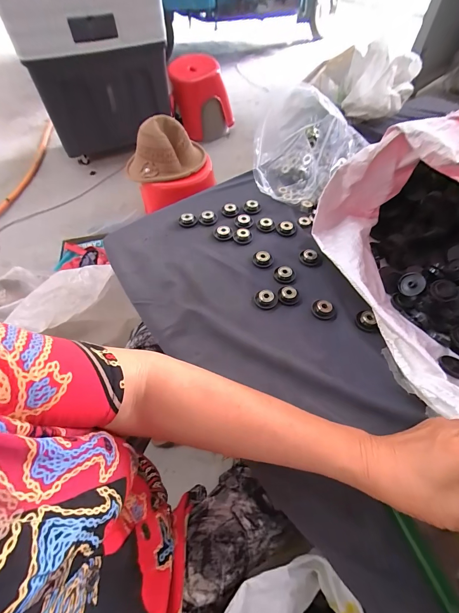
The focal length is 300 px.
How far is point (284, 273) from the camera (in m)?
0.46
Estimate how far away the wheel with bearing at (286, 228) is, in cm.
52.8
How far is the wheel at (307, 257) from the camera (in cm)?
48.8
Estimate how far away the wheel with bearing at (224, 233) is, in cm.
52.3
